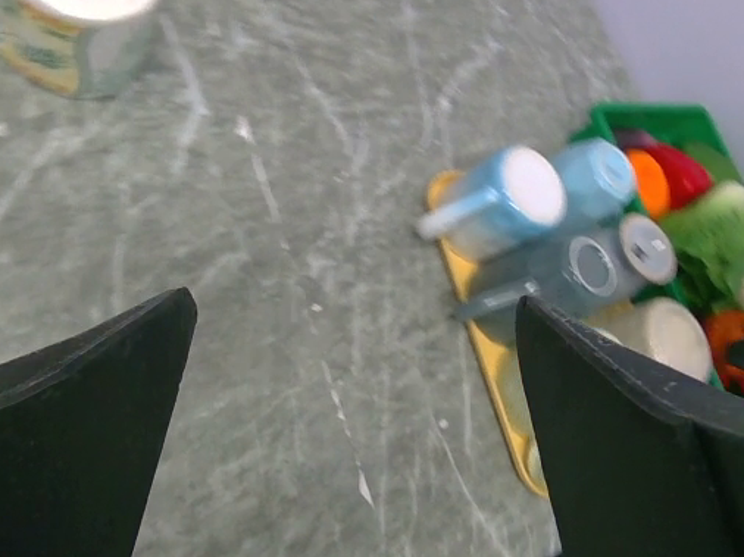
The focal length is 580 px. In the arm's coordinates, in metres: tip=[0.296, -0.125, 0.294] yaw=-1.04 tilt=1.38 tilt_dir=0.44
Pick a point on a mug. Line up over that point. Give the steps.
Mug: pixel (505, 203)
Spot straight below the gripper: (163, 439)
Gap right in the picture ~ 0.221 m
Gap up in the picture ~ 0.194 m
Picture right, in the arm's axes = (cos(yaw), sin(yaw)) = (cos(-1.04), sin(-1.04)) = (0.506, -0.862)
Picture up, in the arm's axes = (-sin(yaw), cos(yaw)) = (0.862, 0.506)
Move = gap right * picture right + gap up * picture up = 0.221 * (0.506, -0.862) + 0.194 * (0.862, 0.506) = (0.279, -0.092) m
Target = tip + move = (0.296, -0.125) + (0.279, -0.092) = (0.575, -0.217) m
Length of the move = sqrt(0.279**2 + (-0.092)**2) = 0.294 m
Lined up to begin with (within 0.02 m)? 0.294 >= 0.02, so no
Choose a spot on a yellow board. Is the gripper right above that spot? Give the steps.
Yellow board: pixel (491, 354)
Spot straight below the gripper: (163, 439)
Gap right in the picture ~ 0.269 m
Gap up in the picture ~ 0.094 m
Picture right, in the arm's axes = (cos(yaw), sin(yaw)) = (cos(-1.04), sin(-1.04)) = (0.506, -0.862)
Picture up, in the arm's axes = (-sin(yaw), cos(yaw)) = (0.862, 0.506)
Move = gap right * picture right + gap up * picture up = 0.269 * (0.506, -0.862) + 0.094 * (0.862, 0.506) = (0.217, -0.184) m
Target = tip + move = (0.296, -0.125) + (0.217, -0.184) = (0.513, -0.309) m
Length of the move = sqrt(0.217**2 + (-0.184)**2) = 0.285 m
Lined up (within 0.02 m)? 0.285 >= 0.02, so no
